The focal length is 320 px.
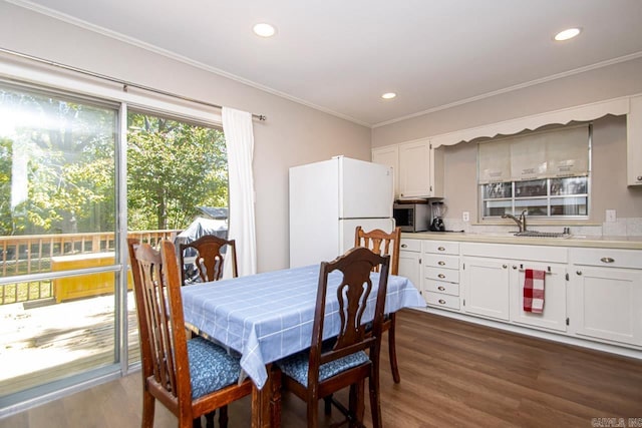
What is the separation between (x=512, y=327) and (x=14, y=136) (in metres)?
4.21

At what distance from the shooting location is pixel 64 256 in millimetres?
2135

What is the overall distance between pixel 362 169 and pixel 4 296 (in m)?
2.82

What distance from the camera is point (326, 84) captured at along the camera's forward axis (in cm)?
316

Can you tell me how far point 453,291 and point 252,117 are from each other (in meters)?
2.75

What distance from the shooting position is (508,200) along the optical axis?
362cm

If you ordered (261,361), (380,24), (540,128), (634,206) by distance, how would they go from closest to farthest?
(261,361) → (380,24) → (634,206) → (540,128)

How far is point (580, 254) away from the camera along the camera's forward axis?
264 centimetres

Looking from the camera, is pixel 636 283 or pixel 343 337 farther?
pixel 636 283

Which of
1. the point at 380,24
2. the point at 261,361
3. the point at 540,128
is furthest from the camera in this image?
the point at 540,128

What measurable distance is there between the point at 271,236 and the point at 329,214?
0.69 meters

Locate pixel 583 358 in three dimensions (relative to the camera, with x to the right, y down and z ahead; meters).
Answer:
(2.07, 1.14, 2.49)

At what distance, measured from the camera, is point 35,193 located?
6.70ft

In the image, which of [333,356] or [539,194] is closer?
[333,356]

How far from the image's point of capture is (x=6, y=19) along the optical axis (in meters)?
1.86

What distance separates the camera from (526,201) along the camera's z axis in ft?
11.5

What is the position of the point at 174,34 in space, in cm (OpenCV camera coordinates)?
(-106, -129, 227)

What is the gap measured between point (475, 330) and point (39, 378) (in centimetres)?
352

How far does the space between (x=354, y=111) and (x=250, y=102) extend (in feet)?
4.70

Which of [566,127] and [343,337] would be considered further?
[566,127]

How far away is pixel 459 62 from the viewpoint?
272cm

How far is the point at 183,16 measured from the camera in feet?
6.79

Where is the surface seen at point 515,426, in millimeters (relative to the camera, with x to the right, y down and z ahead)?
(1037, 1136, 1687)
